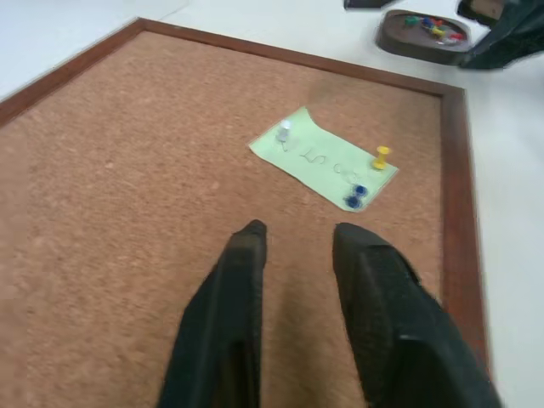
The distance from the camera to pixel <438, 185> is 0.19 m.
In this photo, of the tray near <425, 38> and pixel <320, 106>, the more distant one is the tray near <425, 38>.
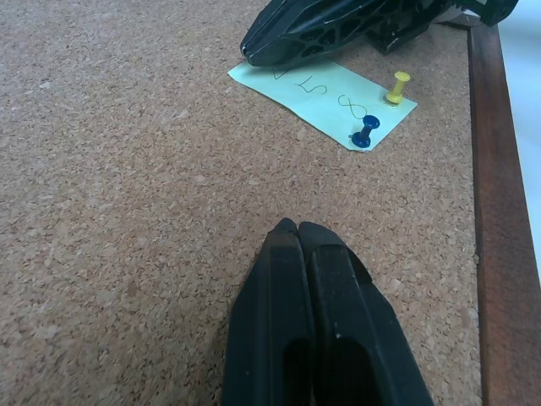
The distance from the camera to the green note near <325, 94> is 0.15 m.
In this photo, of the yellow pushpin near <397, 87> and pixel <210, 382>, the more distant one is the yellow pushpin near <397, 87>.
